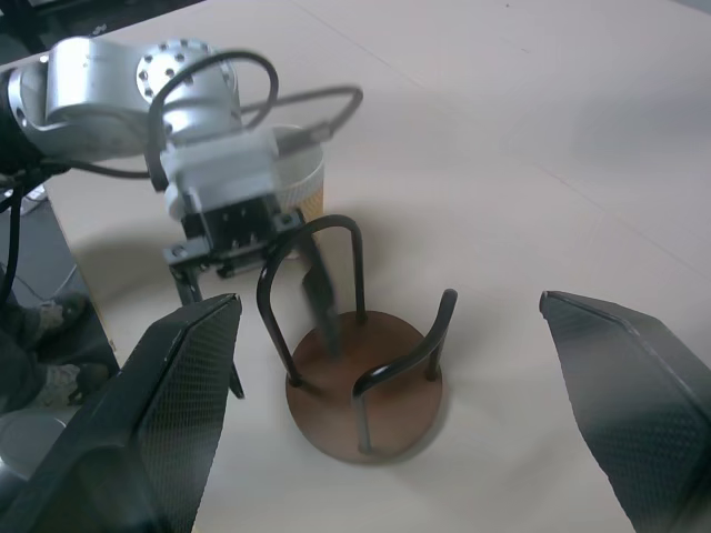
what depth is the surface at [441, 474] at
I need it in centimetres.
Its depth is about 27.0 cm.

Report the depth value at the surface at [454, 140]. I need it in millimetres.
That's 447 mm.

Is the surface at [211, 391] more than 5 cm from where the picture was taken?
Yes.

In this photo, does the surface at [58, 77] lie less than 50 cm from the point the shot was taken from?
Yes.

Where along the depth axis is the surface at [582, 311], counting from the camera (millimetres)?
Depth: 85 mm.

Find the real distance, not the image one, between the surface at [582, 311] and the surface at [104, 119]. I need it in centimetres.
Just about 28.0 cm.

